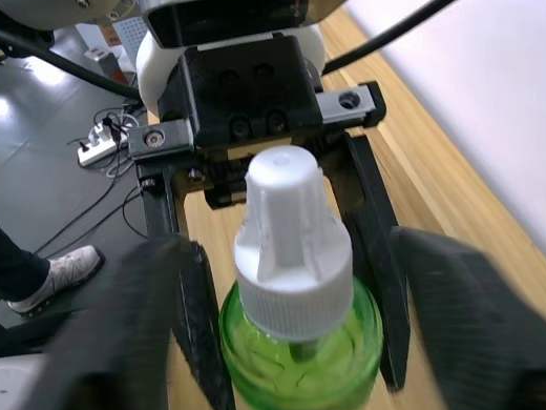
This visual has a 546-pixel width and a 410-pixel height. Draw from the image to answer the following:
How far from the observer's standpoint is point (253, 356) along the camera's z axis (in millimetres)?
99

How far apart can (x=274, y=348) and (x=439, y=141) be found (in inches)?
14.22

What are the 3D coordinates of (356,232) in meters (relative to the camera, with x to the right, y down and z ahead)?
(0.025, 0.009, 0.125)

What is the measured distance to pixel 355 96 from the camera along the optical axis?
0.428ft

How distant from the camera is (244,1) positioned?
0.09 m

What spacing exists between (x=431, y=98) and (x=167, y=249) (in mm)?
419

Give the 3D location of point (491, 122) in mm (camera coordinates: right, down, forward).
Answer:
(186, -70, 353)

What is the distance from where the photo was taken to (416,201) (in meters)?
0.36

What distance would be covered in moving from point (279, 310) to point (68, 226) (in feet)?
4.50

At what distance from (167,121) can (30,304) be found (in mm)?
1131

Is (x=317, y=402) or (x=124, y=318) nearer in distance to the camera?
(x=124, y=318)

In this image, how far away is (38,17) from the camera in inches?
7.24

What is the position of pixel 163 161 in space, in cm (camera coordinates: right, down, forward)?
(-3.3, -1.3, 12.2)

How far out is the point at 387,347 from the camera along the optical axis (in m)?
0.11

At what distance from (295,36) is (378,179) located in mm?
52

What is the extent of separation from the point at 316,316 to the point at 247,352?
0.080 ft

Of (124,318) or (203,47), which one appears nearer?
(124,318)

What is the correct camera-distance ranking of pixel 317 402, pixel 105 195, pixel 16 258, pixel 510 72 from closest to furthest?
pixel 317 402
pixel 510 72
pixel 16 258
pixel 105 195

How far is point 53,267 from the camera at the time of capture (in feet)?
3.57

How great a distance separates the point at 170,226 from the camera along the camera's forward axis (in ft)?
0.40

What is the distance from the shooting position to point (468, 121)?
1.269 feet

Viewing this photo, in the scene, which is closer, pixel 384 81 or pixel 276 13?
pixel 276 13

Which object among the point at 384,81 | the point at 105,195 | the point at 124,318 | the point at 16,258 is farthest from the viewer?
the point at 105,195
